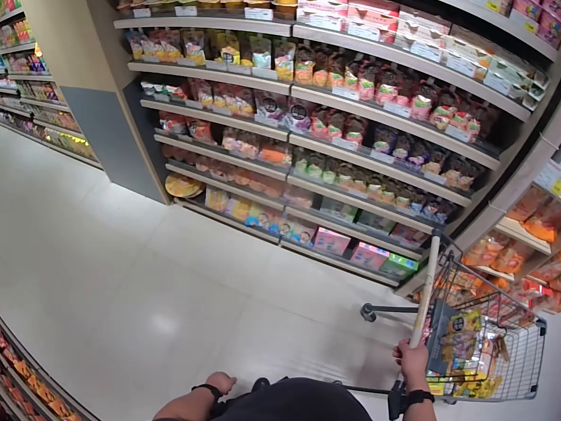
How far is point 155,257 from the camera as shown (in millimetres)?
1699

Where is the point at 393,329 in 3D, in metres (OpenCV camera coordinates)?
(0.693, 0.708, 1.538)

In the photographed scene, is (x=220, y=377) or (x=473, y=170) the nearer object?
(x=220, y=377)

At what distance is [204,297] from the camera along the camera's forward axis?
1644 millimetres

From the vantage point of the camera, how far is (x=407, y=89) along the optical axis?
80.0cm

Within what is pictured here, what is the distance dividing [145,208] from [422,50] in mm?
1870

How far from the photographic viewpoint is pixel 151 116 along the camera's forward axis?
133.8 centimetres

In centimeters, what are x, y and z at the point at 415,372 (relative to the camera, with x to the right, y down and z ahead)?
(33.4, 38.4, 55.7)

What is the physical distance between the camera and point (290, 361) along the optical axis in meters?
1.490

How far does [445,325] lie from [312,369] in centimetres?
81.9

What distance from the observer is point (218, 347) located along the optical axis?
1.492 meters

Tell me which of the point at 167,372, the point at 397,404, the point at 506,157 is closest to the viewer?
the point at 397,404

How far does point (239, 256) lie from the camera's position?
1.764 m

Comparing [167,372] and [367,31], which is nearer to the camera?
[367,31]

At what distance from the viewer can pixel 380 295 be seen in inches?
65.67

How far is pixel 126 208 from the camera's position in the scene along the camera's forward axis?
183.8 cm

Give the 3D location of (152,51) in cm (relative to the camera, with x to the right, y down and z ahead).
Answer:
(-51.7, -66.7, 98.5)

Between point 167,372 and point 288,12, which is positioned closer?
point 288,12

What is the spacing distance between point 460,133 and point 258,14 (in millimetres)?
752

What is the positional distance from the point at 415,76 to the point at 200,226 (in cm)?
154.1

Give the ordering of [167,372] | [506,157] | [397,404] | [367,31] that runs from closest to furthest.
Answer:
[397,404], [367,31], [506,157], [167,372]

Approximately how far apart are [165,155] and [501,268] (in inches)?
77.28

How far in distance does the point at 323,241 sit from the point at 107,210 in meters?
1.509
